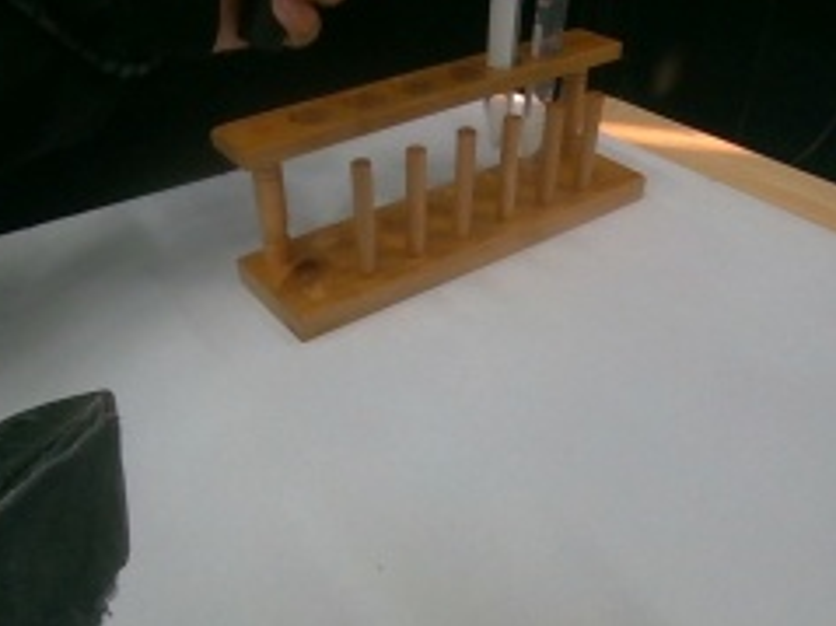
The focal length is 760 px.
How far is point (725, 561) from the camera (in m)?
0.26
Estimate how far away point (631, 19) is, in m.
1.48
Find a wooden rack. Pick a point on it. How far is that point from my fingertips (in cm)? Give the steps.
Where the fingertips would meet: at (468, 424), depth ≈ 11.2 cm
Wooden rack: at (330, 274), depth ≈ 38.5 cm
Forward = object depth - fingertip depth = 38.5 - 11.2 = 27.3 cm
Right of the fingertips ≈ -4.8 cm
Down from the fingertips ≈ -6.0 cm
Distance = sqrt(forward^2 + right^2 + down^2) = sqrt(27.3^2 + (-4.8)^2 + (-6.0)^2) = 28.4 cm
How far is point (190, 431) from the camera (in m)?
0.32
